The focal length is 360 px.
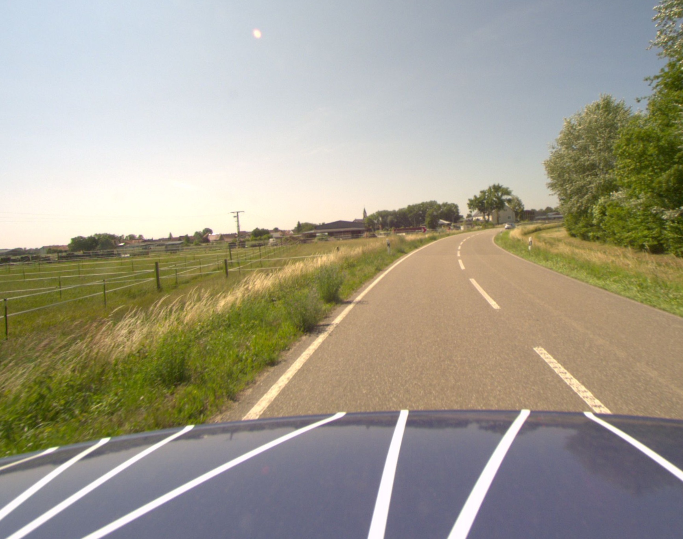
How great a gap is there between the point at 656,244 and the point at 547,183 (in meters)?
24.3

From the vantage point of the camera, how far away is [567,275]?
33.9 ft

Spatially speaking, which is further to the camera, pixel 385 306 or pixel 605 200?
pixel 605 200

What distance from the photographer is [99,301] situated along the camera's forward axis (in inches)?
891

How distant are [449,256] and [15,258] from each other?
9555cm

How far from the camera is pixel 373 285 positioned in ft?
34.6

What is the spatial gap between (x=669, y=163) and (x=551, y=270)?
1115cm

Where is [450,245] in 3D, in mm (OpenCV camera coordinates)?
(8934, -1840, 27378)

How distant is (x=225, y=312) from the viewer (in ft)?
24.8

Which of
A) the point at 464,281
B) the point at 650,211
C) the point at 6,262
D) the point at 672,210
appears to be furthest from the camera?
the point at 6,262

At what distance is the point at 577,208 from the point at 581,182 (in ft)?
11.0

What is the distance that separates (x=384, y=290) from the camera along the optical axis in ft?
31.2

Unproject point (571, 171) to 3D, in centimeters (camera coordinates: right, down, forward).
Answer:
(2280, -949, 3089)

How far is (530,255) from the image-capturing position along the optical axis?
612 inches

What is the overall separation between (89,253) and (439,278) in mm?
95332

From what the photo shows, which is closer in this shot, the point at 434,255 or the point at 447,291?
the point at 447,291

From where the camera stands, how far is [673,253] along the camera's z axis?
16419 mm

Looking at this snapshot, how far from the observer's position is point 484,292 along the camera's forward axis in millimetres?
8528

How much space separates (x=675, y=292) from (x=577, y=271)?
407cm

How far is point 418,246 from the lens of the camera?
88.5 feet

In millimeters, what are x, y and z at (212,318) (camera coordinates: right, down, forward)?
(-2261, 875, 7380)

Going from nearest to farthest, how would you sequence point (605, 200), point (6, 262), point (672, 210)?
1. point (672, 210)
2. point (605, 200)
3. point (6, 262)

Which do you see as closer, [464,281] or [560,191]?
[464,281]
